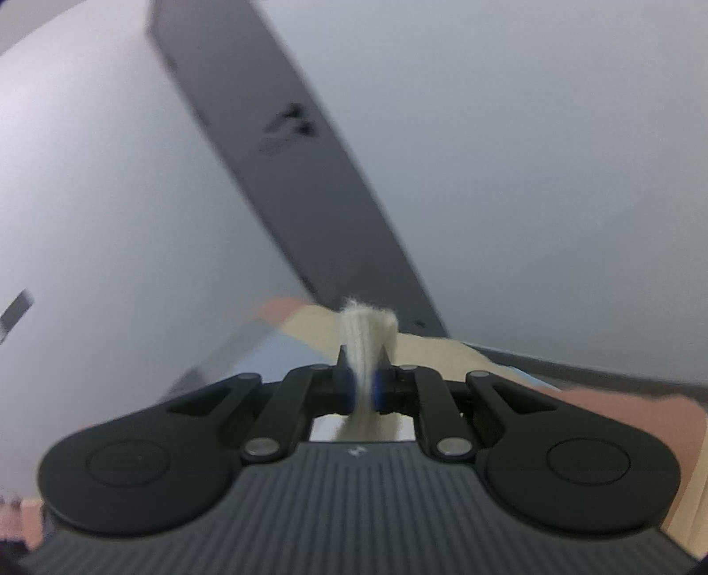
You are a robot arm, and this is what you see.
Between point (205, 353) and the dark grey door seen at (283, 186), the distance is 0.974 m.
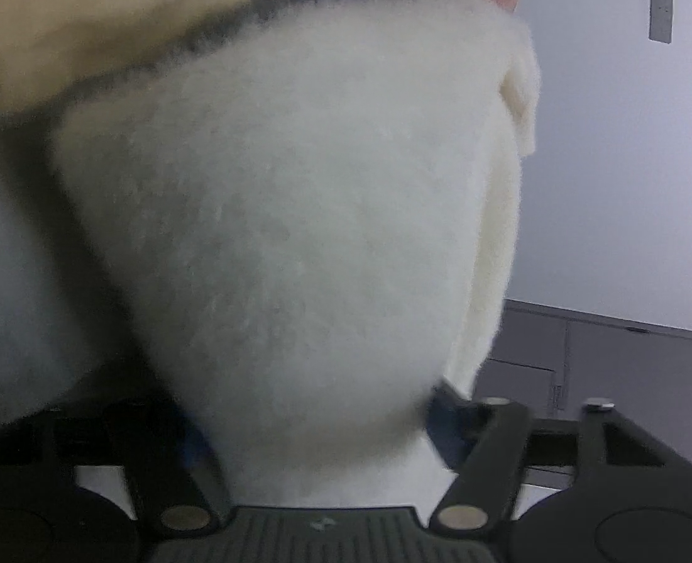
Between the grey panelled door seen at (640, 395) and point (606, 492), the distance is 2.000 m.
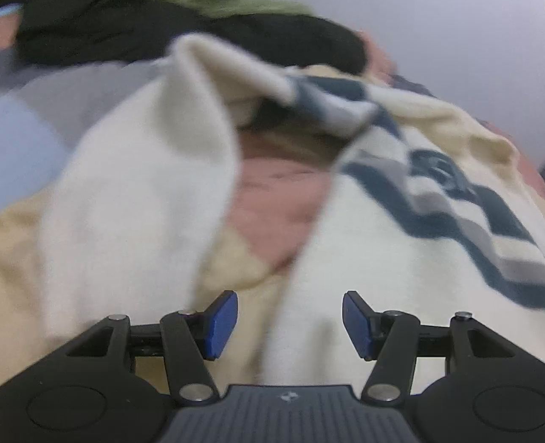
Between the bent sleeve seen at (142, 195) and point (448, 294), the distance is 0.240 m.
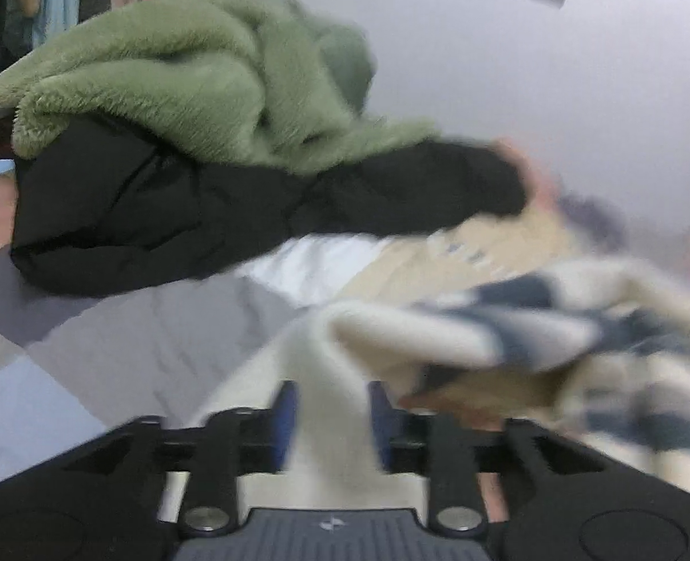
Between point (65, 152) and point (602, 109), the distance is 1.777 m.
